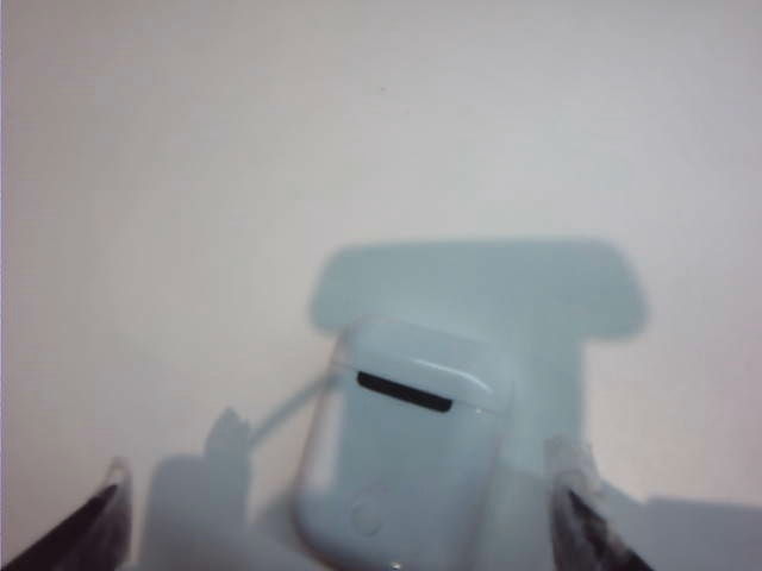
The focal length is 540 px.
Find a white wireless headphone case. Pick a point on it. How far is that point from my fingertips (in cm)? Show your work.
Where the fingertips would meet: at (337, 494), depth: about 9.6 cm
White wireless headphone case: at (398, 463), depth: about 12.0 cm
Forward = object depth - fingertip depth = 12.0 - 9.6 = 2.4 cm
Right of the fingertips: about 1.1 cm
Down from the fingertips: about 0.3 cm
Total distance = sqrt(forward^2 + right^2 + down^2) = sqrt(2.4^2 + 1.1^2 + 0.3^2) = 2.7 cm
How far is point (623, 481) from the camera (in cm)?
12.7
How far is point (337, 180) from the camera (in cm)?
16.6
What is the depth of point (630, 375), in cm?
13.1
